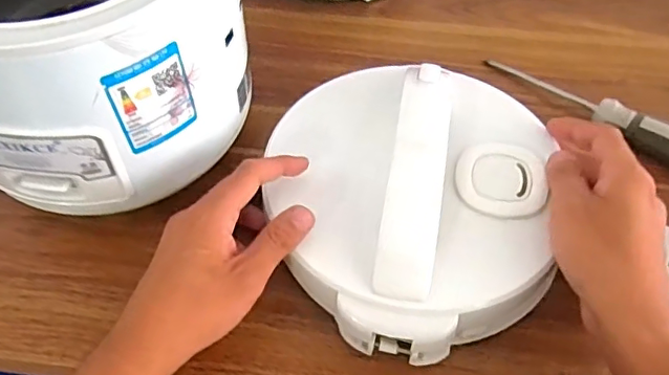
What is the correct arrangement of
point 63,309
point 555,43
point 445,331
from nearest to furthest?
1. point 445,331
2. point 63,309
3. point 555,43

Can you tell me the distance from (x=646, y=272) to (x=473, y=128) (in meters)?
0.144

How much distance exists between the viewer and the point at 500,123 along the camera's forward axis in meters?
0.413

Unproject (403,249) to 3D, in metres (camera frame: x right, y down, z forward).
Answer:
(0.040, 0.036, 0.341)

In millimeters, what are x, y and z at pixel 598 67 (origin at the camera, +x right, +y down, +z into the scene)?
(229, -105, 516)

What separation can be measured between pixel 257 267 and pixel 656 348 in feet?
0.682

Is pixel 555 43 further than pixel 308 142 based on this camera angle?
Yes

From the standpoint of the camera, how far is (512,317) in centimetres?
36.7

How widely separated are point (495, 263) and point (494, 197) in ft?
0.151

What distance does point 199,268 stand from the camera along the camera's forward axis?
31.5 centimetres

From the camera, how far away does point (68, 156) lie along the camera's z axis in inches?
12.57

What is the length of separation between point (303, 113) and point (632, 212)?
0.215 metres

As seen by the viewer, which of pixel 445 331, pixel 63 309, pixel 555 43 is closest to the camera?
pixel 445 331

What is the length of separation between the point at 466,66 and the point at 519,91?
4.9 cm

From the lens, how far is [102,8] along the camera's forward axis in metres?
0.273

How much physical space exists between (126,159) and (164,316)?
9.6 centimetres

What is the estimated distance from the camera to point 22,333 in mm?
365

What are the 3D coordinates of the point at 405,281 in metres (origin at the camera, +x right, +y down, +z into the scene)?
(0.040, 0.054, 0.337)

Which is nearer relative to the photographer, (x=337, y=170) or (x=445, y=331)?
(x=445, y=331)

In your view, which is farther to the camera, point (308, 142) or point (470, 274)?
point (308, 142)

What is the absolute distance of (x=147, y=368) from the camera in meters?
0.297

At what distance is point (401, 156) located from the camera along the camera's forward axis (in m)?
0.358

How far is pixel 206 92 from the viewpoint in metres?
0.349
